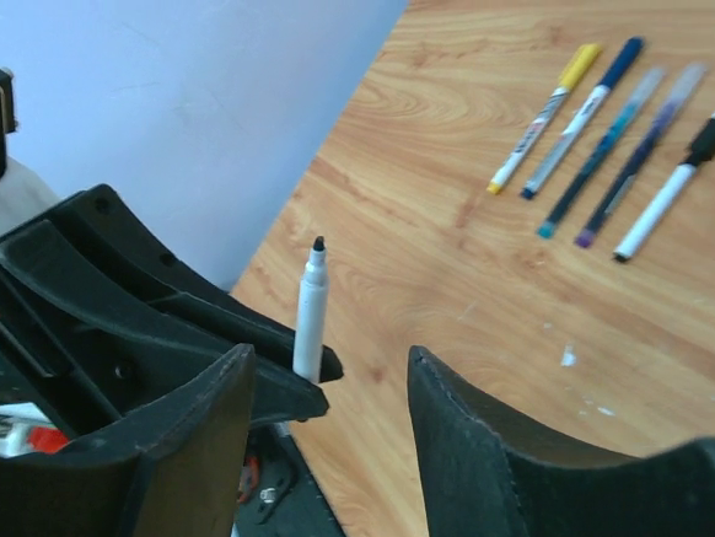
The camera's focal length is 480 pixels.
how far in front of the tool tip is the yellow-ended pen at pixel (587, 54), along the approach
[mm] about 317 mm
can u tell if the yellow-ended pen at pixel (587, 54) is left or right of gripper right
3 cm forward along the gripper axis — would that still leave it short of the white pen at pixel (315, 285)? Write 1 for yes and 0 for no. 0
